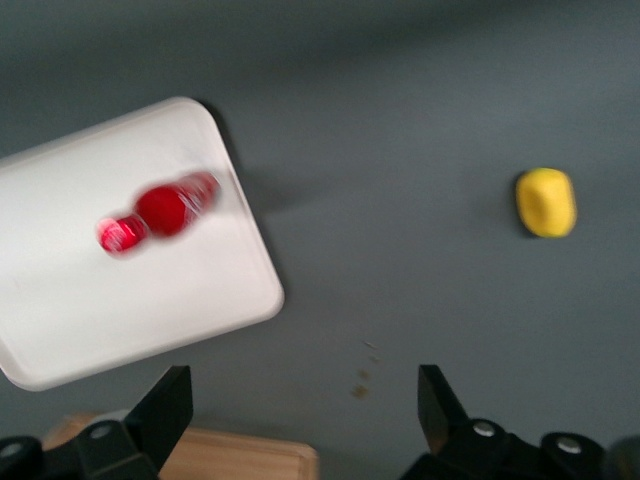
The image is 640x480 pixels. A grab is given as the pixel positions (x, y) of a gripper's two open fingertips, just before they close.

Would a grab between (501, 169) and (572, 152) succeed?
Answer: No

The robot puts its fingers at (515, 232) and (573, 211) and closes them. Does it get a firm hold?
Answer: Yes

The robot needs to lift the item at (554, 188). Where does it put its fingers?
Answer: [[538, 238], [543, 161]]

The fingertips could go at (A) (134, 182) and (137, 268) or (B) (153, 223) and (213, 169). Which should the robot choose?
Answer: A

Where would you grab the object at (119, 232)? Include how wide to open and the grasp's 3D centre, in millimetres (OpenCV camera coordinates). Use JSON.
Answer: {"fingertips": [[116, 199], [155, 252]], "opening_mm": 49, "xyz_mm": [-145, -10, 294]}

